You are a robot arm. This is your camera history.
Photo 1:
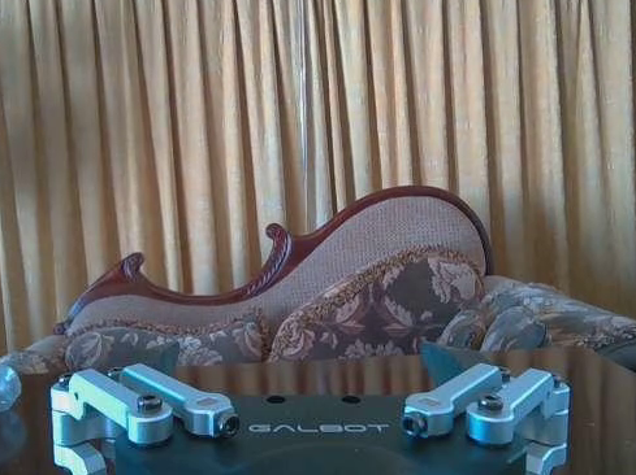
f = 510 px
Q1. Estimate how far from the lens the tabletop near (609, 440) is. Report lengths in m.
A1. Estimated at 0.52 m.

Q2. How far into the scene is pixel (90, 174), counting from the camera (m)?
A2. It's about 2.47 m away.

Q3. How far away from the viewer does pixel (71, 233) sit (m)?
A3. I'd say 2.50 m.

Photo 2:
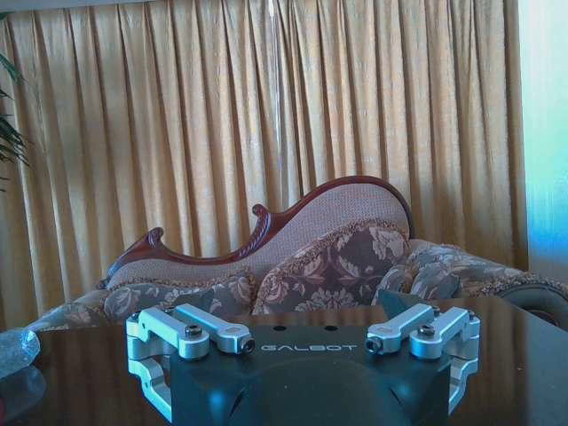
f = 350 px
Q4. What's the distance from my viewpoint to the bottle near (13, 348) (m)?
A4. Approximately 0.51 m.

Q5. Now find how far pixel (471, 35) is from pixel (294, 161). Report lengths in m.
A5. They're about 1.50 m apart.

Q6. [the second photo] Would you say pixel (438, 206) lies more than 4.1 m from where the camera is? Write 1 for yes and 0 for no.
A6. 0

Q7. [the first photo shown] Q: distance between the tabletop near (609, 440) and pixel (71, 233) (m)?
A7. 2.52 m

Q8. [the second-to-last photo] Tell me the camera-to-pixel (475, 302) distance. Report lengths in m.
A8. Looks like 1.69 m.

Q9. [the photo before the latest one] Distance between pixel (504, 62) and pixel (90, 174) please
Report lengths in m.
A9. My estimate is 2.11 m.

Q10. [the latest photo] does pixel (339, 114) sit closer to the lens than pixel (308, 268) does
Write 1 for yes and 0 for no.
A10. 0

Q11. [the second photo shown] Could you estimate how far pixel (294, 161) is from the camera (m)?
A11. 2.38 m or so.

